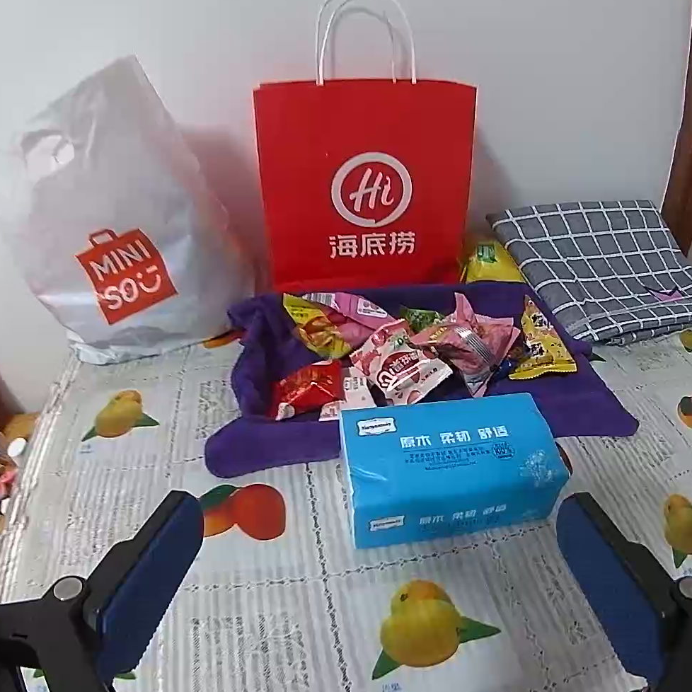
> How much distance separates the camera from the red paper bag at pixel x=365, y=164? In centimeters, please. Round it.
40 centimeters
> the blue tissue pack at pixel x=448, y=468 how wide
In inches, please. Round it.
4 inches
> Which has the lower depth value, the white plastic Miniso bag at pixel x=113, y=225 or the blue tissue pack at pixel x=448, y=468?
the blue tissue pack
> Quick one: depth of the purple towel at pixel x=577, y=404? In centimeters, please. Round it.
36 centimeters
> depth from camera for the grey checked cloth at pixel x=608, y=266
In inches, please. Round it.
22 inches
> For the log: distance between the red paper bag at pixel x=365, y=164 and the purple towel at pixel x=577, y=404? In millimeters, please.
308 millimeters
